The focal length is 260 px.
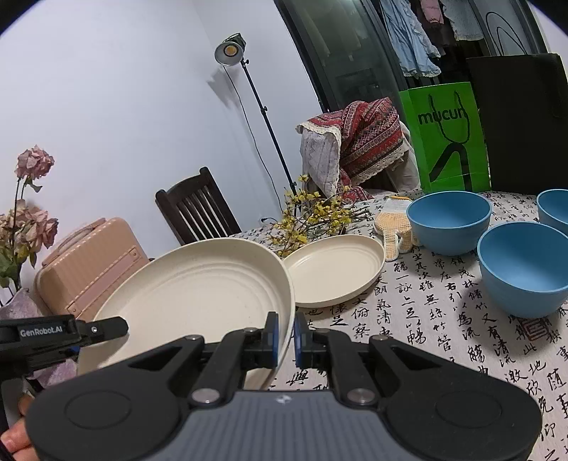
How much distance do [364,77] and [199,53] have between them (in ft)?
4.12

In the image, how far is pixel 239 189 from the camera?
5.436ft

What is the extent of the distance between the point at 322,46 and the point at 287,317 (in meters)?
2.20

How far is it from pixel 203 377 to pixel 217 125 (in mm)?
1757

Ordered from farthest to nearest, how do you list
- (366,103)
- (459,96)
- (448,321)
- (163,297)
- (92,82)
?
1. (366,103)
2. (92,82)
3. (459,96)
4. (448,321)
5. (163,297)

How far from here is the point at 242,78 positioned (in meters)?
1.55

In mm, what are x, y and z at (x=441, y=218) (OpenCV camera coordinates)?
(295, -70, 432)

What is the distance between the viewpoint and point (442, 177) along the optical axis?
0.53m

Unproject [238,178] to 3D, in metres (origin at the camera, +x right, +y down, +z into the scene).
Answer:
(-0.305, -0.516, 1.676)

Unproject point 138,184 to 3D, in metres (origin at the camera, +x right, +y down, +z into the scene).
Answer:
(-0.574, -0.283, 0.895)

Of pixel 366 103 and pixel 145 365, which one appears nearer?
pixel 145 365

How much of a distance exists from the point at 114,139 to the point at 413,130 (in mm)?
1014

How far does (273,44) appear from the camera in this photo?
1495mm

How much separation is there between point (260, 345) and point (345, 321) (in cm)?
27.9

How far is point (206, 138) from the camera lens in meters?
1.40

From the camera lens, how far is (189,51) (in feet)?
4.25

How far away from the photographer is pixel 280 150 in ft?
5.88

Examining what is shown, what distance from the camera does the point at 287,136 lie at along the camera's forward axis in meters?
1.77

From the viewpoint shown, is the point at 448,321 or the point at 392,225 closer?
the point at 448,321

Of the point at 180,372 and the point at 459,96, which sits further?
the point at 459,96

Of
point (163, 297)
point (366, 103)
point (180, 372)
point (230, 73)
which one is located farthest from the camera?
point (230, 73)

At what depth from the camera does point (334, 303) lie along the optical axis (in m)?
0.38

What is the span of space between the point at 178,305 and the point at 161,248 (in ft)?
2.80
